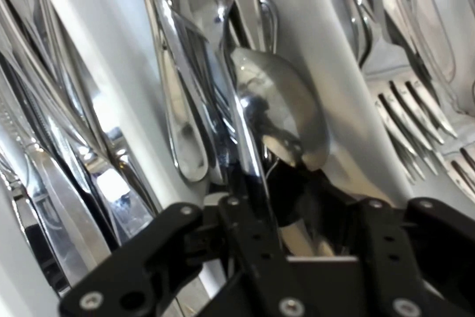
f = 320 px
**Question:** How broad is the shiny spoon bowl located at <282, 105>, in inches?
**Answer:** around 1.3 inches

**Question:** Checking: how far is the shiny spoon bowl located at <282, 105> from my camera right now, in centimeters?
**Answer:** around 14.3 centimeters

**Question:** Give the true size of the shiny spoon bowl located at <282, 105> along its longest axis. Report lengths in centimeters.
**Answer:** around 6.4 centimeters

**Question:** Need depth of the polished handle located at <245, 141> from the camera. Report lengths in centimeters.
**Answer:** around 14.5 centimeters

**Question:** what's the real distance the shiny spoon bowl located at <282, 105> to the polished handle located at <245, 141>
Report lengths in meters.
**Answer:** around 0.023 meters

